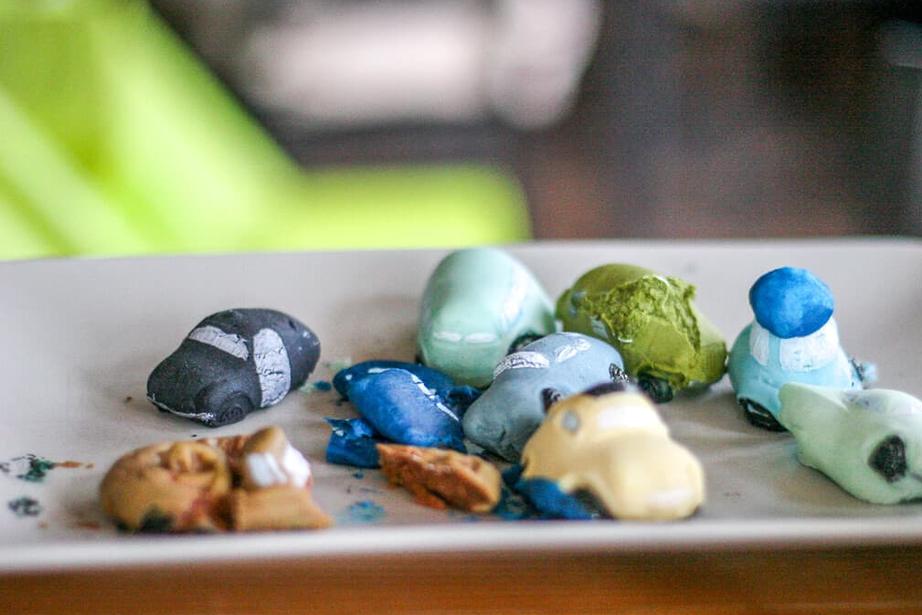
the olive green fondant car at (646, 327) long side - 3.8 centimeters
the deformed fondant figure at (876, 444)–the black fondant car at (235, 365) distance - 13.3 centimeters
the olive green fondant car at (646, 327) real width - 2.2 centimeters
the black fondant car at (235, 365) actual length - 3.7 centimeters
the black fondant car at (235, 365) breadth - 2.2 centimeters
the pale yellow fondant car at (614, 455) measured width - 2.2 centimeters
